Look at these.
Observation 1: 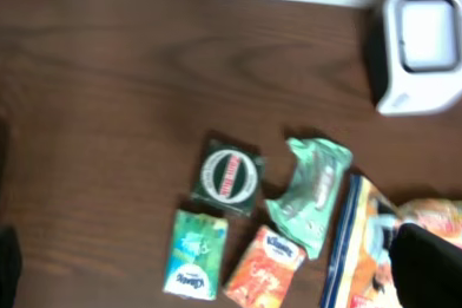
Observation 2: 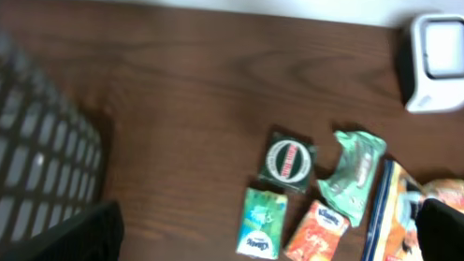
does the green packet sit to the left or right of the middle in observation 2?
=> right
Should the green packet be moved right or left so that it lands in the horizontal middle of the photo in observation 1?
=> left
